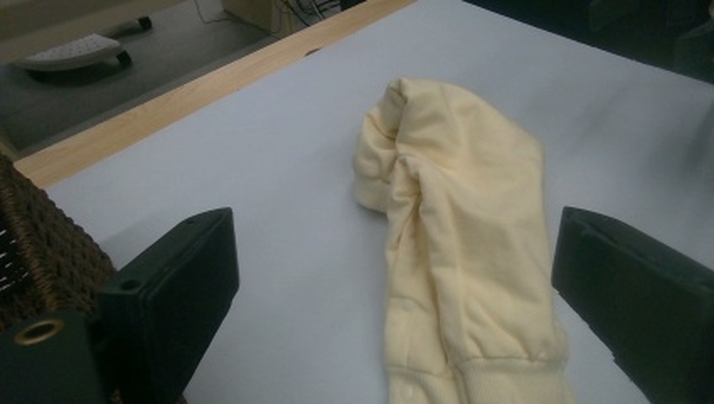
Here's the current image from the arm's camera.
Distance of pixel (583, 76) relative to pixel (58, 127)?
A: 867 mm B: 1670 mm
B

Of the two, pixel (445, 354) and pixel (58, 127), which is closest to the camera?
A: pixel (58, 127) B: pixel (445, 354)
B

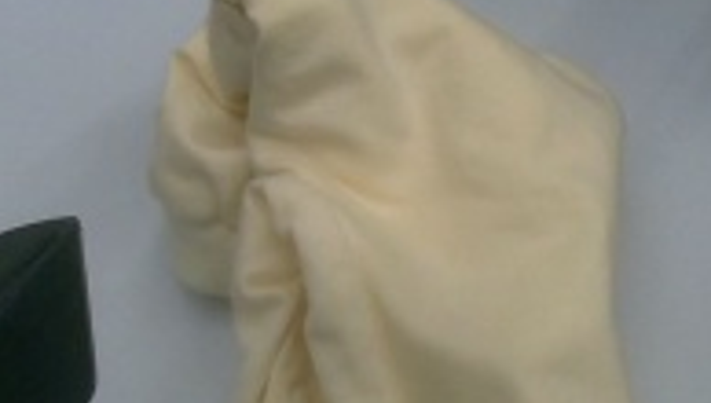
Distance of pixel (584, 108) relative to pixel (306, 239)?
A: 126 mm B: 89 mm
B

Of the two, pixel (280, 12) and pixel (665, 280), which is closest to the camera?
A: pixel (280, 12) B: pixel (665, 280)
A

